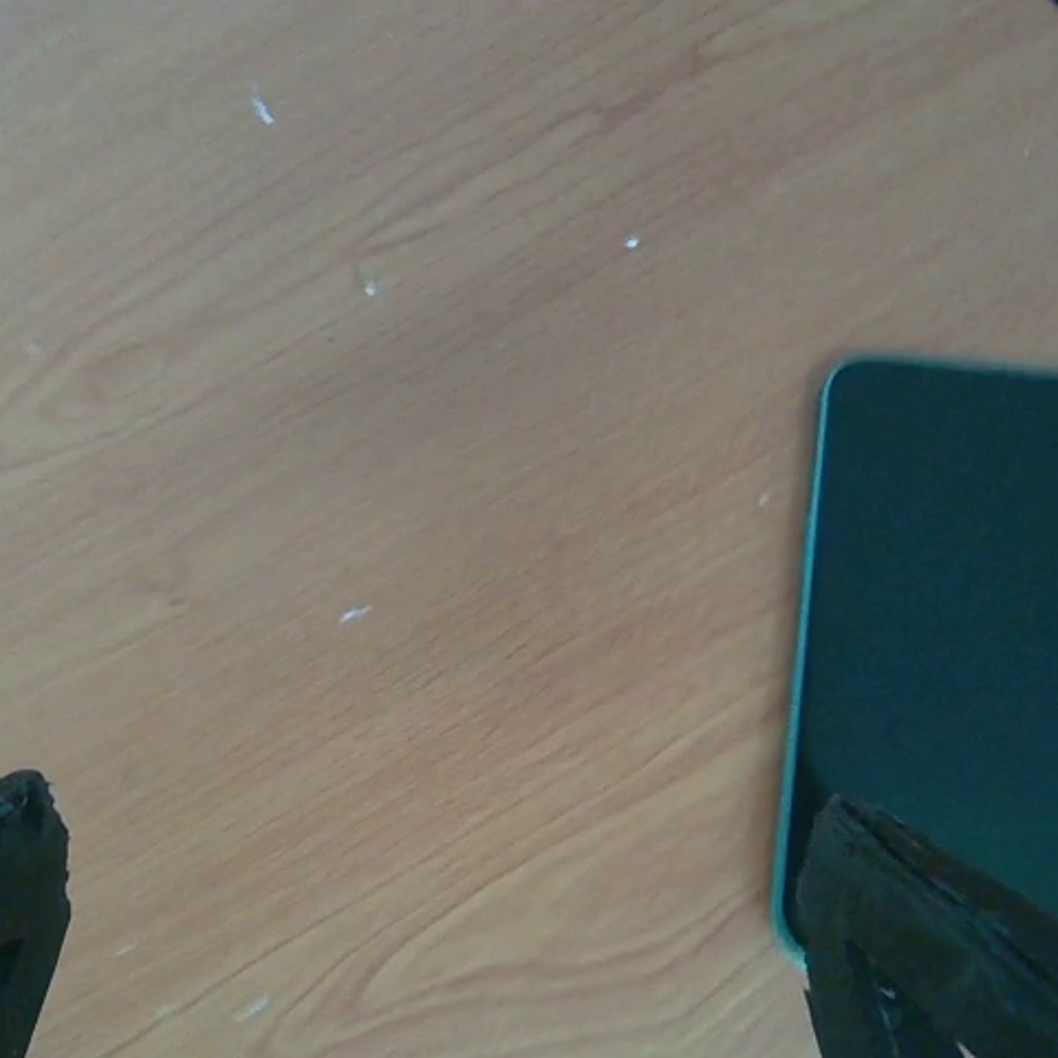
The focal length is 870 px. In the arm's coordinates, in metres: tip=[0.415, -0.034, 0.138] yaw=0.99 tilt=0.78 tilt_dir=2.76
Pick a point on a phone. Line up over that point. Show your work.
Phone: pixel (962, 673)
Spot straight below the gripper: (542, 789)
Offset right in the picture: about 0.098 m
Offset up in the picture: about 0.025 m
Picture right, in the arm's axes = (cos(yaw), sin(yaw)) = (cos(0.99), sin(0.99)) = (0.549, 0.836)
Picture up, in the arm's axes = (-sin(yaw), cos(yaw)) = (-0.836, 0.549)
Move = offset right * picture right + offset up * picture up = 0.098 * (0.549, 0.836) + 0.025 * (-0.836, 0.549) = (0.033, 0.096) m
New position = tip + move = (0.415, -0.034) + (0.033, 0.096) = (0.448, 0.062) m
Length of the move = sqrt(0.033^2 + 0.096^2) = 0.102 m
Lined up already (within 0.02 m)? 0.102 >= 0.02, so no
